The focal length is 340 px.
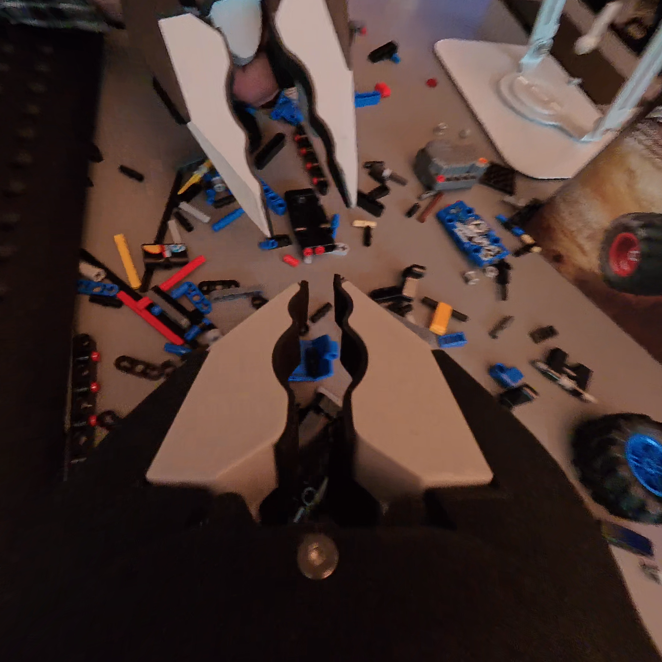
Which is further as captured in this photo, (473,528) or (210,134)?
(210,134)

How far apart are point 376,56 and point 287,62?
243mm

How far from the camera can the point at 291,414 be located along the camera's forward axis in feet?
0.255

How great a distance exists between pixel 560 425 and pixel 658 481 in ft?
0.155

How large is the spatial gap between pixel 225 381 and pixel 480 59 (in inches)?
19.33

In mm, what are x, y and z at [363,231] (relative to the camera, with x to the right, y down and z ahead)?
(22, -73, 249)

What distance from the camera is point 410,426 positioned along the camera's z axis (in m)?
0.075

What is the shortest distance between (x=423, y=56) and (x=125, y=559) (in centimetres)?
48.9

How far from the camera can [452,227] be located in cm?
25.8

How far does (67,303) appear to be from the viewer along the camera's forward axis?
0.561ft

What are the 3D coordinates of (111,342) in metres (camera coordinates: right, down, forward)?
(-0.117, 0.006, 0.180)

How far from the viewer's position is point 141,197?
0.725 ft

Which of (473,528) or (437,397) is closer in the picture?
(473,528)

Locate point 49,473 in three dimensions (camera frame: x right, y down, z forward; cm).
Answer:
(-11.8, 5.9, 14.3)

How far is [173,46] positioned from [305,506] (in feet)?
0.706

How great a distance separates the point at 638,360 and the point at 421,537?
0.930ft

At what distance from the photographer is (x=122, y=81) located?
0.261 meters

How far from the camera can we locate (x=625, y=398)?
0.235 metres

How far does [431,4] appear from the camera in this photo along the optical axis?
43.7 centimetres

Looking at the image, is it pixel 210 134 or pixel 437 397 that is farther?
pixel 210 134

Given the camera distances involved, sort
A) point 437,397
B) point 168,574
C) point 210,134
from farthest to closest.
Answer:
1. point 210,134
2. point 437,397
3. point 168,574

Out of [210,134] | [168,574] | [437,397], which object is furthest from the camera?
[210,134]

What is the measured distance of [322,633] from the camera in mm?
44
